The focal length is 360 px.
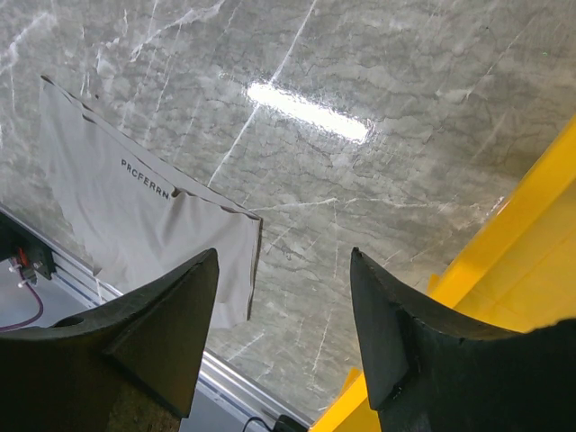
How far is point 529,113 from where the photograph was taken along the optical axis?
0.173 metres

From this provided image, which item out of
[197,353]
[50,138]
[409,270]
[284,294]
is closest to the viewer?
[197,353]

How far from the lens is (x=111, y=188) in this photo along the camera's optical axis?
376mm

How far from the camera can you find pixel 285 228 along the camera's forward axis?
283 mm

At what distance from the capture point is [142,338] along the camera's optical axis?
7.8 cm

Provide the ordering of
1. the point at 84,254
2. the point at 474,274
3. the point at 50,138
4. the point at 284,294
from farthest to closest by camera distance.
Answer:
the point at 84,254
the point at 50,138
the point at 284,294
the point at 474,274

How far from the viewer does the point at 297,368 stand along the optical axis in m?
0.356

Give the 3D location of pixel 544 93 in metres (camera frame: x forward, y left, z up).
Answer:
(0.167, -0.119, 0.058)

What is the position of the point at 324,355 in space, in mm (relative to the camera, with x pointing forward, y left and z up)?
(328, -28, -131)

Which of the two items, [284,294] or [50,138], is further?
[50,138]

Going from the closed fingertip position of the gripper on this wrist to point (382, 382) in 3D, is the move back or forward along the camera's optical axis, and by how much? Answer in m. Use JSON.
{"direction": "back", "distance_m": 0.057}

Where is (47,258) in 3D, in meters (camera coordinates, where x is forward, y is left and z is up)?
(0.530, 0.374, -0.067)

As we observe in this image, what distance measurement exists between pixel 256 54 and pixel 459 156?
0.465 feet

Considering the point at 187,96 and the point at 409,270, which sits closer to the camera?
the point at 409,270

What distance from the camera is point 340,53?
0.671ft

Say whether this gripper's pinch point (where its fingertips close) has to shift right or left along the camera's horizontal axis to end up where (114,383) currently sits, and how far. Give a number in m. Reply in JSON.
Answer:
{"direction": "left", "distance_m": 0.029}

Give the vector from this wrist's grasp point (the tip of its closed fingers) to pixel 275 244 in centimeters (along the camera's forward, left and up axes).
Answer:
(14.6, 1.0, -0.7)

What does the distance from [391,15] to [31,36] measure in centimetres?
34.3

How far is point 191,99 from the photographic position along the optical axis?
273 mm

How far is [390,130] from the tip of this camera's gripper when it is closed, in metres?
0.110

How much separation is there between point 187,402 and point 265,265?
204mm

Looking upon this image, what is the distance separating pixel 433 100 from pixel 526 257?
0.103 m

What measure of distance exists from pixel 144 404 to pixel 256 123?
205 millimetres

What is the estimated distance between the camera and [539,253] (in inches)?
7.63

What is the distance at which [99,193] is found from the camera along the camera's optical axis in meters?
0.392

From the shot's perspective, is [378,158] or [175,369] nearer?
[175,369]

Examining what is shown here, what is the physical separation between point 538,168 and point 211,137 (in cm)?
22.0
